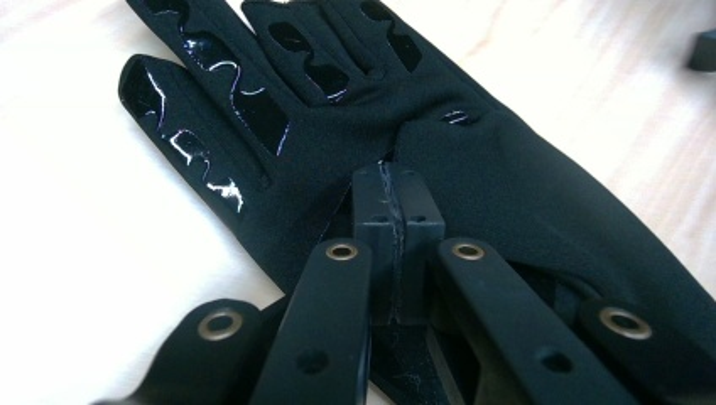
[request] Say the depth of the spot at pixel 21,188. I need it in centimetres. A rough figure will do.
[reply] 10
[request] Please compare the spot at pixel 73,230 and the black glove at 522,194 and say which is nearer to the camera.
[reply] spot at pixel 73,230
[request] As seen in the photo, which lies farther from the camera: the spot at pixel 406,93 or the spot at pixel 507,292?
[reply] spot at pixel 406,93
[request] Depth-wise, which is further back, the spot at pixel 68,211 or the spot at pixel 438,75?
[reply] spot at pixel 438,75
